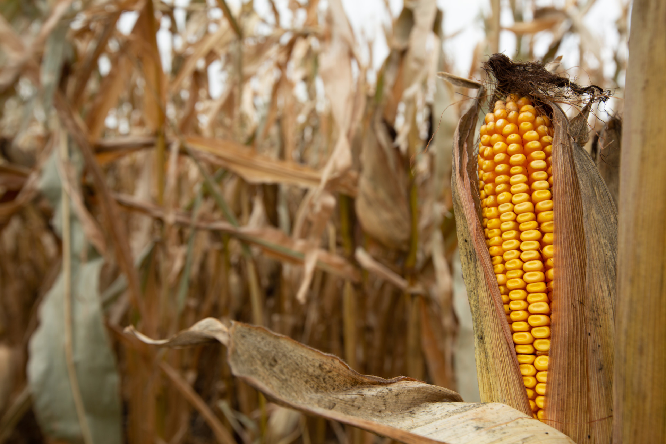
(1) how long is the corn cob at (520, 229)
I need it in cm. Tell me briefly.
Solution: Approximately 18 cm.
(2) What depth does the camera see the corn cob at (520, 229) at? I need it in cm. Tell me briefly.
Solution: About 26 cm.
